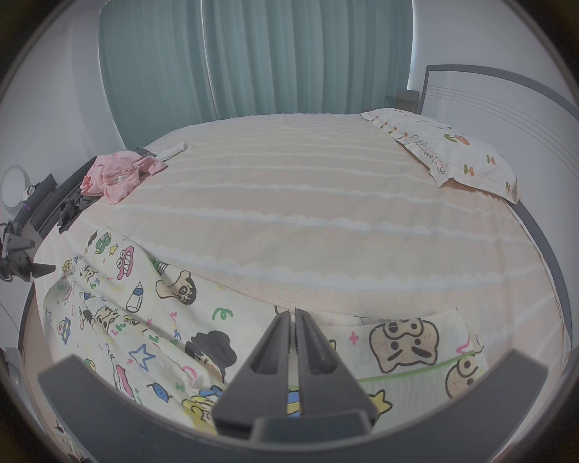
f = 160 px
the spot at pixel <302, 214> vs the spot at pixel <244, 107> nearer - the spot at pixel <302, 214>
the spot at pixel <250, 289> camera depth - 0.145 meters
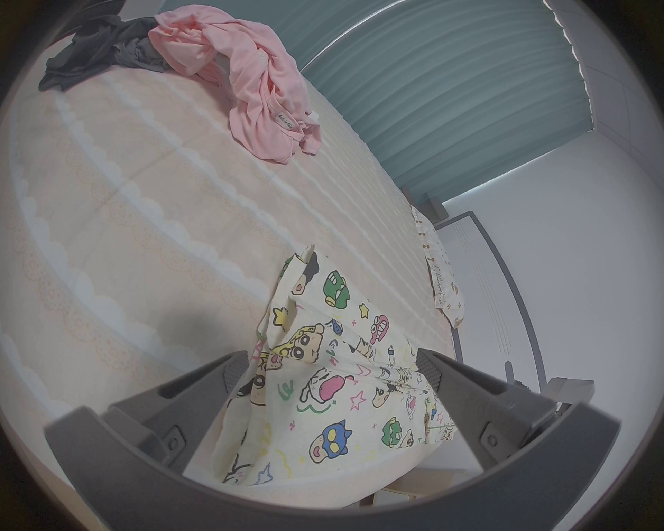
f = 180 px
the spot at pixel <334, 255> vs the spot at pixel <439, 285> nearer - the spot at pixel <334, 255>
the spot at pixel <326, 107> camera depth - 0.710 meters
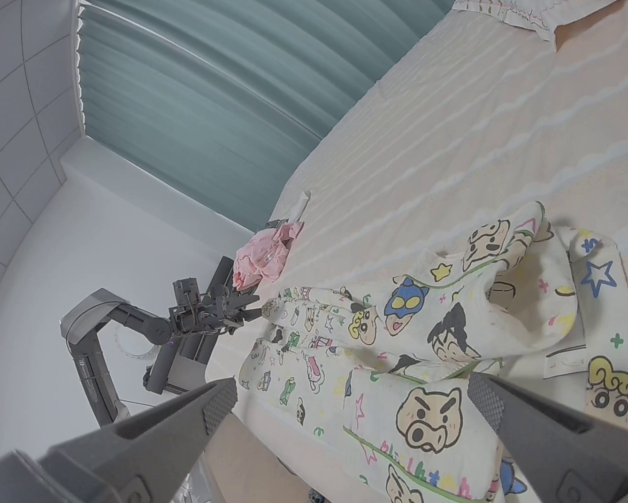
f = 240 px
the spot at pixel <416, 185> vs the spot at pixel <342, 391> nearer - the spot at pixel <342, 391>
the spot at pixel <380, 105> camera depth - 0.735 meters
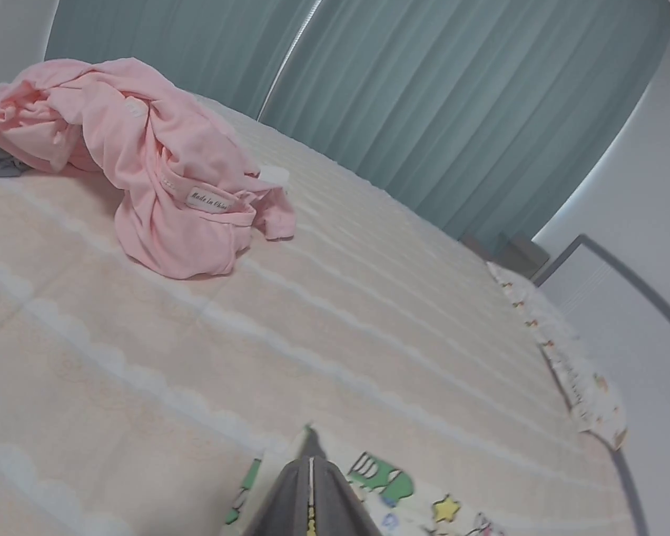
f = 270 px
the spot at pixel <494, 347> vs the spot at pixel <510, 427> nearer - the spot at pixel <510, 427>
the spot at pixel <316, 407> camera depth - 0.170 meters
